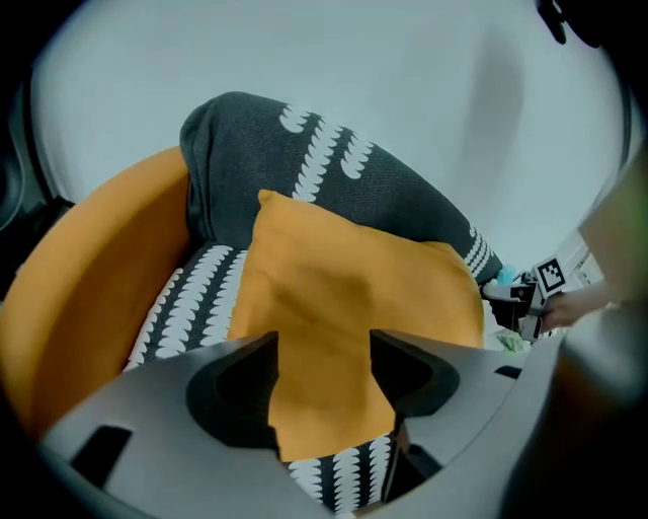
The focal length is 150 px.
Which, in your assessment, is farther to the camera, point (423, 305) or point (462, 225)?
point (462, 225)

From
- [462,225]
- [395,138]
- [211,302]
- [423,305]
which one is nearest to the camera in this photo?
[423,305]

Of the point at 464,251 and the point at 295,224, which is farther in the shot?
the point at 464,251

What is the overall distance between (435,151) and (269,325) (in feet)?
1.569

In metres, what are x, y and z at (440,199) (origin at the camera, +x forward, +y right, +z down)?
(0.326, 0.306, -0.157)

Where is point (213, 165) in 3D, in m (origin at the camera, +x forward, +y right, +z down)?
(0.216, -0.200, -0.170)

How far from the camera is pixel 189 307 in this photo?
7.71 inches

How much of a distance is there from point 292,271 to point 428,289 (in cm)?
20.1

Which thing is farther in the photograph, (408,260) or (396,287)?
(408,260)

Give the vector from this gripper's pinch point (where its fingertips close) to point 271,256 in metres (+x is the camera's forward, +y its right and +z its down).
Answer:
(0.072, -0.071, -0.056)

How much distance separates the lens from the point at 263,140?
0.217m

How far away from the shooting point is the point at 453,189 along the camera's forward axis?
333mm

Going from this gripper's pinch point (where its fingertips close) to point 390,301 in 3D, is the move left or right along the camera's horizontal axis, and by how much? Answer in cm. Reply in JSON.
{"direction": "right", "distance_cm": 7.7}

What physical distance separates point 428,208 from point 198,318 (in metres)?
0.525

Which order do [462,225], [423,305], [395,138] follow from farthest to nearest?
[462,225], [395,138], [423,305]

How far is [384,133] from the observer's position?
0.842 ft

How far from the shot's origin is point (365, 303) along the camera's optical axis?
0.175m

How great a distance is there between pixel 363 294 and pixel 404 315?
6.2 centimetres

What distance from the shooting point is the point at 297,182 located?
0.265 m

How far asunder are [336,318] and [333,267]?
62 millimetres

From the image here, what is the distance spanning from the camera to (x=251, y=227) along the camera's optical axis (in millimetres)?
299

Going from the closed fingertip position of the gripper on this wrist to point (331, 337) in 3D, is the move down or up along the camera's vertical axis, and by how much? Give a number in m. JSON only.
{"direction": "down", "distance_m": 0.030}

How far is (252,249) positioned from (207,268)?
0.155 m

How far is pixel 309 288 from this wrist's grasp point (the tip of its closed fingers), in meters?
0.069

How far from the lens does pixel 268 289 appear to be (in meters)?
0.164

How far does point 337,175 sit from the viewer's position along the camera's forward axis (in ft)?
0.881

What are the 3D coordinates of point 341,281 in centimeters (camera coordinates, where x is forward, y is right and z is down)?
(18.3, 2.2, 2.7)
